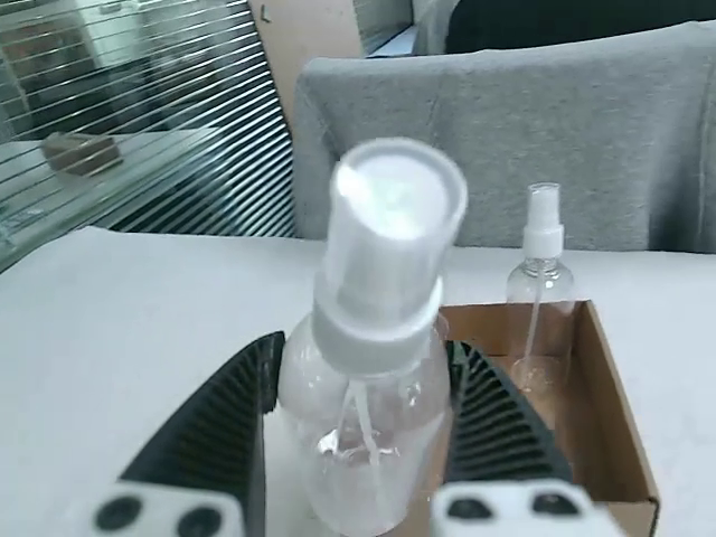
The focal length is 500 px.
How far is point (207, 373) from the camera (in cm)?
44.9
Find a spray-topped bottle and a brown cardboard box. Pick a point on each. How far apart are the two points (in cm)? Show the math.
Spray-topped bottle: at (540, 285), depth ~ 31.1 cm
Brown cardboard box: at (597, 436), depth ~ 31.5 cm
Difference in the image plane ~ 10.1 cm
Depth difference = 31.5 - 31.1 = 0.4 cm
Total distance = sqrt(difference in the image plane**2 + depth difference**2) = sqrt(10.1**2 + 0.4**2) = 10.1 cm
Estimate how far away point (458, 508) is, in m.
0.075
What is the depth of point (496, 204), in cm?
49.2
